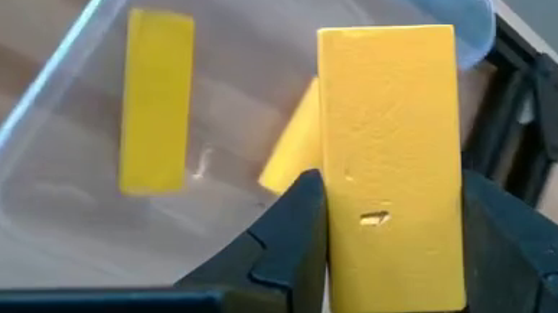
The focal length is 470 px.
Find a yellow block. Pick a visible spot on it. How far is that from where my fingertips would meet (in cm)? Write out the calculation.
Where the fingertips would meet: at (389, 191), depth: about 10.9 cm
Yellow block: at (390, 153), depth: about 8.9 cm
Forward = object depth - fingertip depth = 8.9 - 10.9 = -2.0 cm
Right of the fingertips: about -0.2 cm
Down from the fingertips: about -1.1 cm
Total distance = sqrt(forward^2 + right^2 + down^2) = sqrt((-2.0)^2 + (-0.2)^2 + (-1.1)^2) = 2.3 cm
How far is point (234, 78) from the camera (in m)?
0.232
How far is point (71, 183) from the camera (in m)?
0.199
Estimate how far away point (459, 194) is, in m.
0.091
